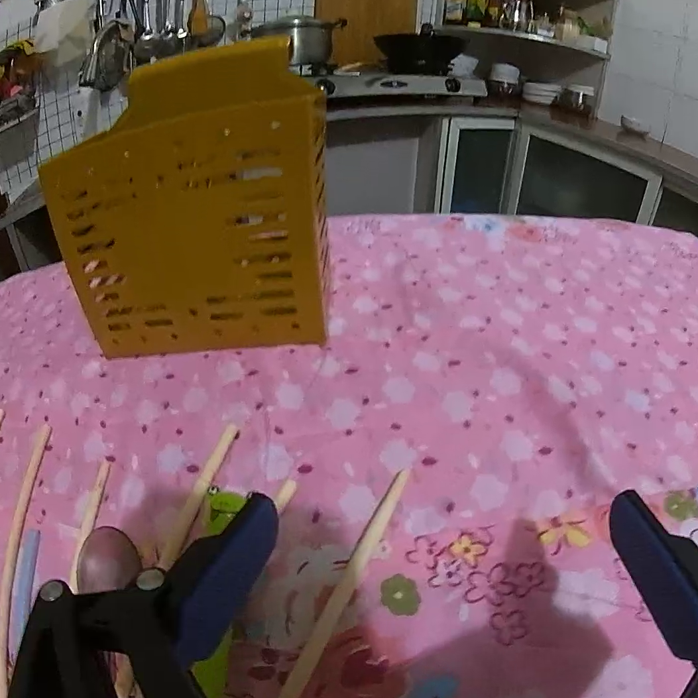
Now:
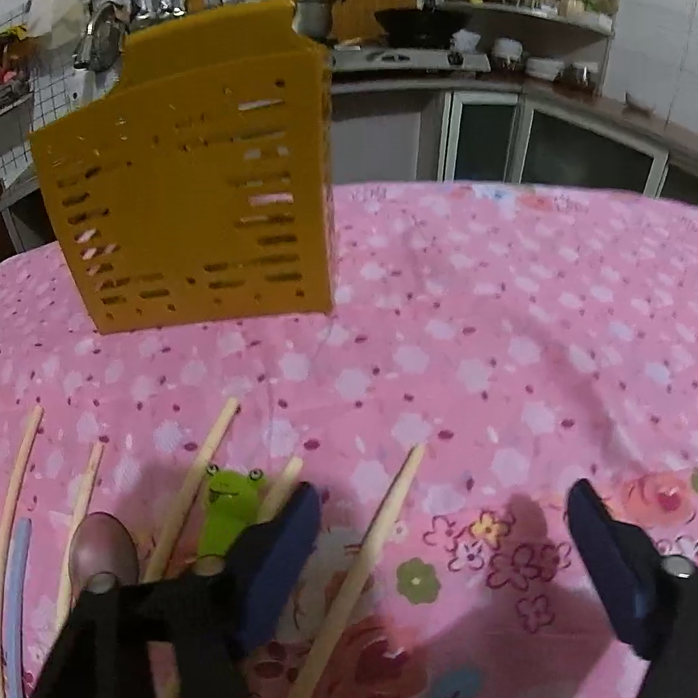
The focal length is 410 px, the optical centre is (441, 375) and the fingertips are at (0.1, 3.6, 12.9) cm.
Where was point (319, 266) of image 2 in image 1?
[313, 302]
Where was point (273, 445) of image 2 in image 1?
[269, 468]
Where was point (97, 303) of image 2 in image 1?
[103, 329]
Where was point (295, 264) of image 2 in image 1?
[291, 299]
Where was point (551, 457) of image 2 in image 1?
[528, 482]
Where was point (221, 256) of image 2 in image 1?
[221, 290]
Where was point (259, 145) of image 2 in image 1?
[257, 187]
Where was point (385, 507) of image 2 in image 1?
[371, 527]
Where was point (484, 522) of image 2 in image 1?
[462, 542]
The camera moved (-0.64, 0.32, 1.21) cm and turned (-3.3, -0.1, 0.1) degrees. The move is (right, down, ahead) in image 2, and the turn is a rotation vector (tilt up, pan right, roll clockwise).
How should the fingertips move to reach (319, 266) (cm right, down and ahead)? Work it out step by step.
Match in image 1: (313, 302)
Lens distortion: too large to triangulate
Depth ≈ 18.8 cm
Right of the camera ≈ -5.9 cm
Down from the camera ≈ -5.3 cm
Offset = (right, down, depth) - fingertips = (-5.9, -5.3, 18.8) - (0.1, 3.6, 12.9) = (-6.0, -8.9, 5.9) cm
Between the fingers? no
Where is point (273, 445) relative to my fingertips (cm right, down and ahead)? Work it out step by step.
Match in image 1: (269, 468)
Lens distortion: too large to triangulate
Depth ≈ 14.8 cm
Right of the camera ≈ -6.5 cm
Down from the camera ≈ 2.7 cm
Offset = (right, down, depth) - fingertips = (-6.5, 2.7, 14.8) - (0.1, 3.6, 12.9) = (-6.6, -0.9, 1.9) cm
Between the fingers? no
